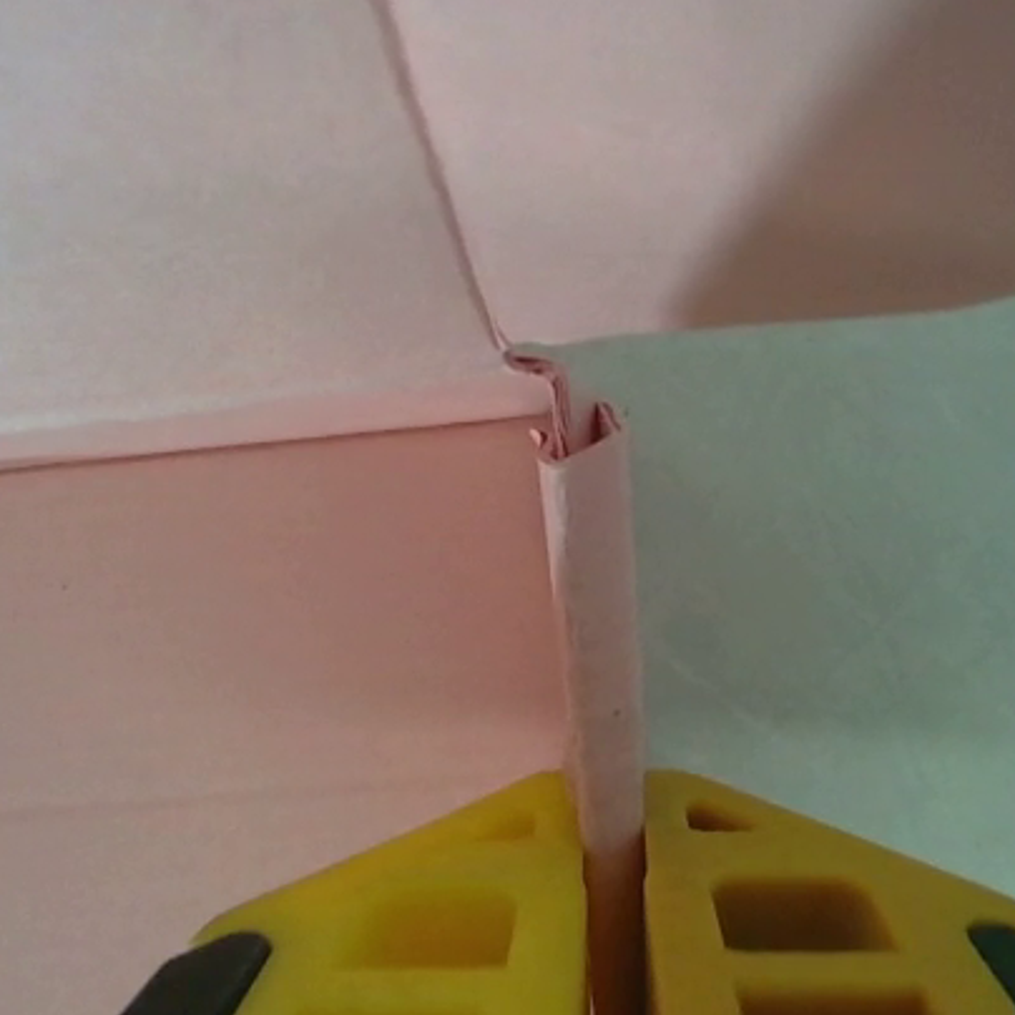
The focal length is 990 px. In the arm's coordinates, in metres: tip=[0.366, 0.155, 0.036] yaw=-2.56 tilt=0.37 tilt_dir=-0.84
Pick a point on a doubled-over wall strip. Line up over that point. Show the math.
Doubled-over wall strip: pixel (591, 606)
Spot straight below the gripper: (625, 735)
Offset right in the image ≈ -0.001 m
Offset up in the image ≈ 0.024 m
Image right, in the arm's axes = (cos(yaw), sin(yaw)) = (cos(-2.56), sin(-2.56)) = (-0.836, -0.549)
Image up, in the arm's axes = (-sin(yaw), cos(yaw)) = (0.549, -0.836)
Move = offset right × image right + offset up × image up = -0.001 × (-0.836, -0.549) + 0.024 × (0.549, -0.836) = (0.014, -0.020) m
New position = tip + move = (0.366, 0.155) + (0.014, -0.020) = (0.380, 0.135) m
Length of the move = √(0.014² + (-0.020)²) = 0.024 m
Lined up to begin with (within 0.02 m)? 0.024 ≥ 0.02, so no
